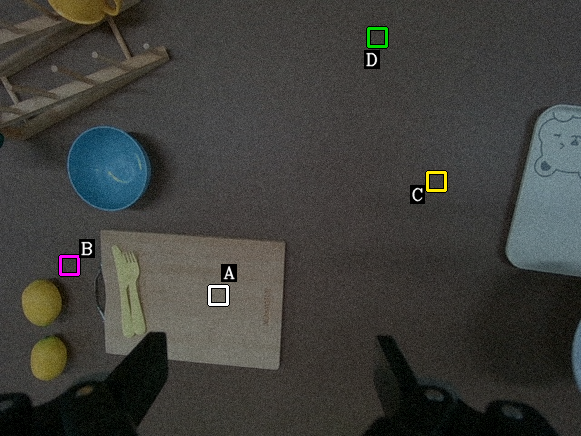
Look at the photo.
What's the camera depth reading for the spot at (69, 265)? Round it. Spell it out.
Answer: Sixty-five centimetres
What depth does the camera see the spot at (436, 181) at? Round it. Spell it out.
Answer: Fifty-eight centimetres
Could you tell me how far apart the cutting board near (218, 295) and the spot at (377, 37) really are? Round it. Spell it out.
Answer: Fifty centimetres
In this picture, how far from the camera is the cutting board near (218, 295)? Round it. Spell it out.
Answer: Sixty-three centimetres
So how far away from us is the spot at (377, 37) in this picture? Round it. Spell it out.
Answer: Fifty-five centimetres
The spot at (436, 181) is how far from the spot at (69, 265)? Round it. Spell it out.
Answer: Sixty-seven centimetres
